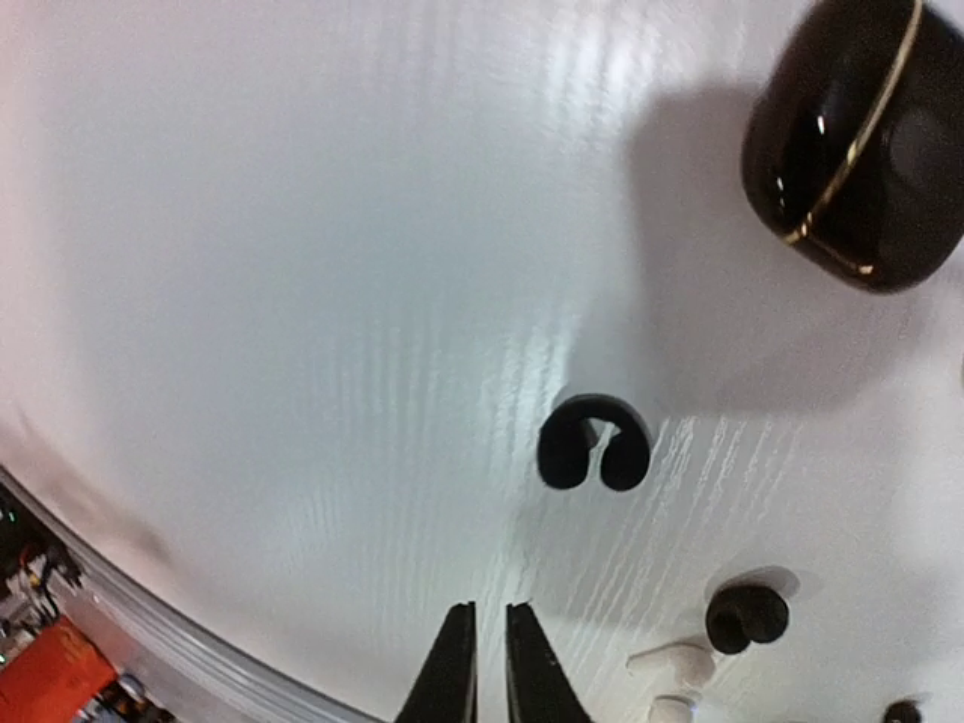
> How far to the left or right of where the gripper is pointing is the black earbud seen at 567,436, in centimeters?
1.9 cm right.
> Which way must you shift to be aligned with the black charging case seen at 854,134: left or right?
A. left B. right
B
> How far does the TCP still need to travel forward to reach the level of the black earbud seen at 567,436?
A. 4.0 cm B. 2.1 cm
A
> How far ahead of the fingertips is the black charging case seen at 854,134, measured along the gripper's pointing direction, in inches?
0.2 in.
